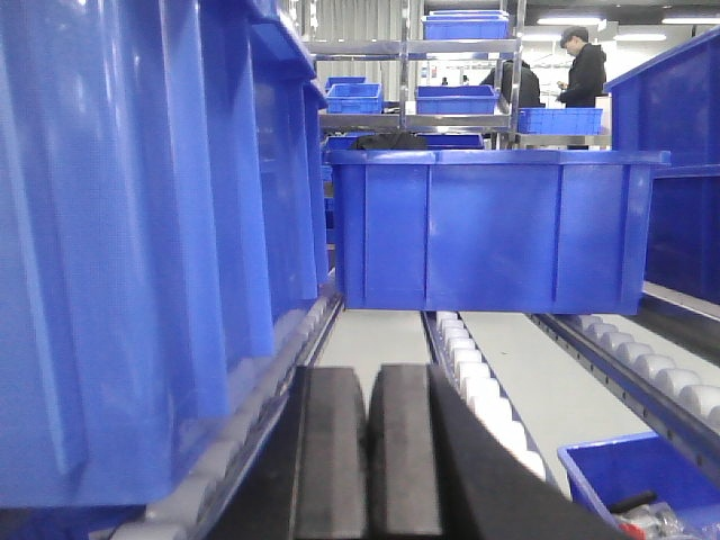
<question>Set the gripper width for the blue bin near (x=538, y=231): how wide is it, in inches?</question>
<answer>6.7</answer>
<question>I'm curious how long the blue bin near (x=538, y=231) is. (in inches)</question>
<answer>12.7</answer>
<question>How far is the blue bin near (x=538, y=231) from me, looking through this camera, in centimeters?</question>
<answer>58.2</answer>
